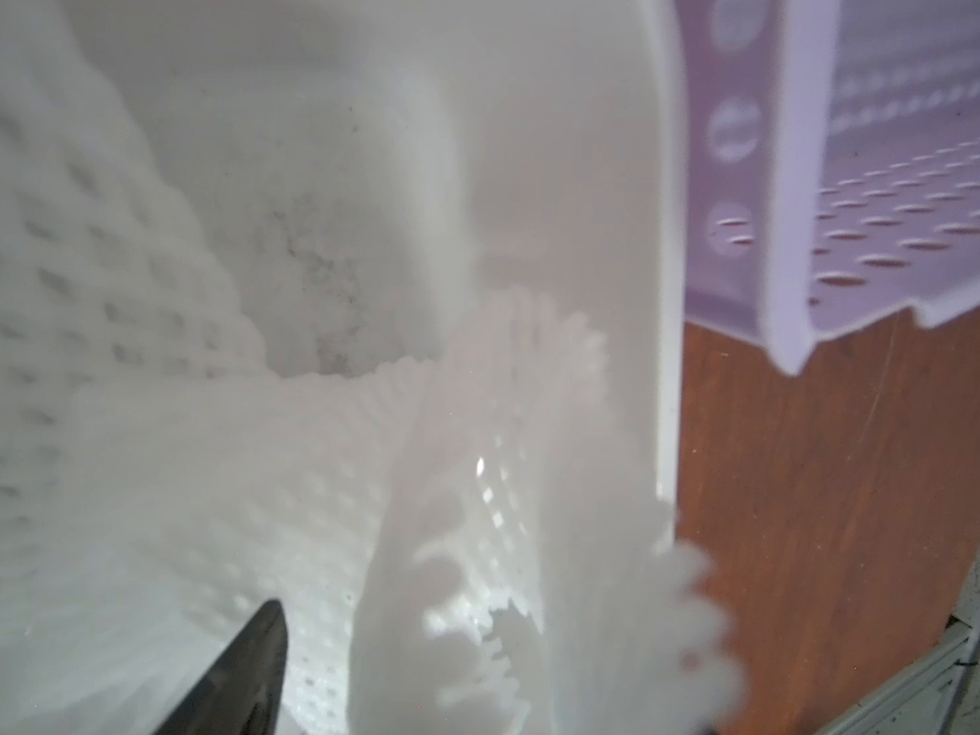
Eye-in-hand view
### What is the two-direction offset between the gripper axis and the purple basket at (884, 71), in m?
0.172 meters right; 0.103 meters up.

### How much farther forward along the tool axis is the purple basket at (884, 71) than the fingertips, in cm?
13.7 centimeters.

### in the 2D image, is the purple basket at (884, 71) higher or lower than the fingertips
Higher.

